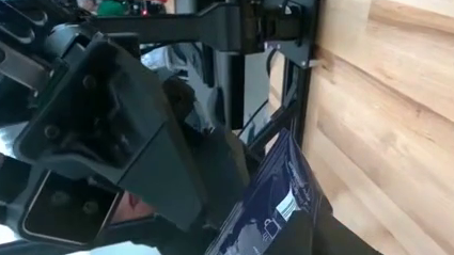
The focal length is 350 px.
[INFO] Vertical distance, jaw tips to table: 25 centimeters
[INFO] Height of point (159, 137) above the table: 29 centimeters
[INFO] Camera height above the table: 30 centimeters
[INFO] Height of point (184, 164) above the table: 28 centimeters
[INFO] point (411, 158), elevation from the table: 0 centimeters
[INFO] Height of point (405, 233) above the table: 0 centimeters
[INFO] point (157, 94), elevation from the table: 29 centimeters
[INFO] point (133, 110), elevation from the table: 30 centimeters
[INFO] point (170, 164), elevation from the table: 29 centimeters
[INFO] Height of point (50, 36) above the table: 33 centimeters
